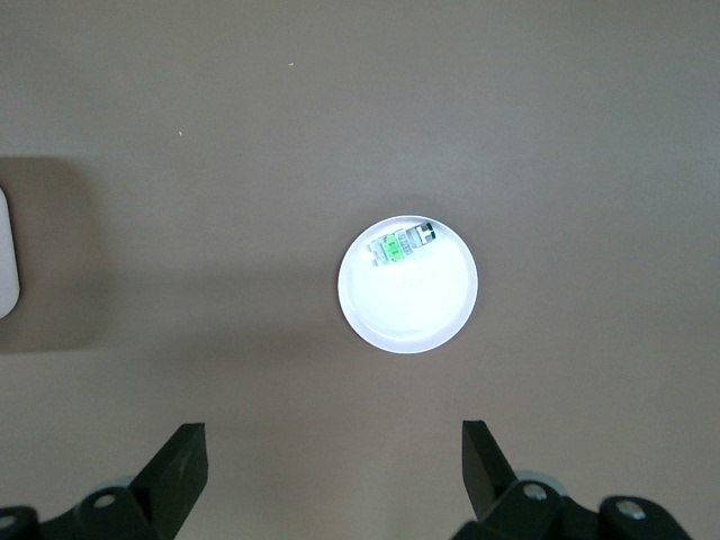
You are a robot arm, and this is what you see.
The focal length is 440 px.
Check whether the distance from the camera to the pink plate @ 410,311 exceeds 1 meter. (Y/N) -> N
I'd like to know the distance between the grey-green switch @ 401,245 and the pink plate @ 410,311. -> It's about 0.10 meters.
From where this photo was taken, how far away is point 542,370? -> It's 0.61 meters away.
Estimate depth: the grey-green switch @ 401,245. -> Approximately 0.55 meters.
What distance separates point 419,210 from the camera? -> That's 0.58 meters.
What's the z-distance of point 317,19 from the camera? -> About 0.54 meters from the camera.
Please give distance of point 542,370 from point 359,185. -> 0.36 meters or so.
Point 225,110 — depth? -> Depth: 0.56 meters.
